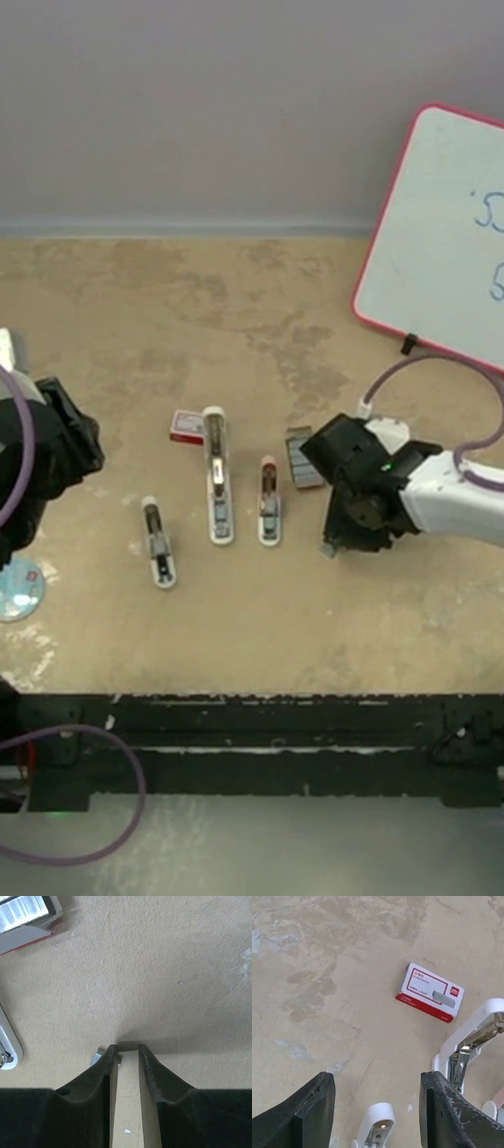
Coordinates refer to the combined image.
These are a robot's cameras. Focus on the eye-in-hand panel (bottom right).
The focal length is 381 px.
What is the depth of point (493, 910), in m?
0.486
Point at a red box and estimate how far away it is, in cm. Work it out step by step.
Location: (430, 991)
Endpoints: (403, 979), (459, 1007)
Apparent span = sqrt((459 - 403)^2 + (1007 - 979)^2) = 63 px
Actual span ≈ 6.8 cm
Distance from the camera = focal length * actual span / apparent span = 381 * 6.8 / 63 = 41.1 cm
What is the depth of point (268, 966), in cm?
36.8
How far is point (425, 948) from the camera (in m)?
0.437
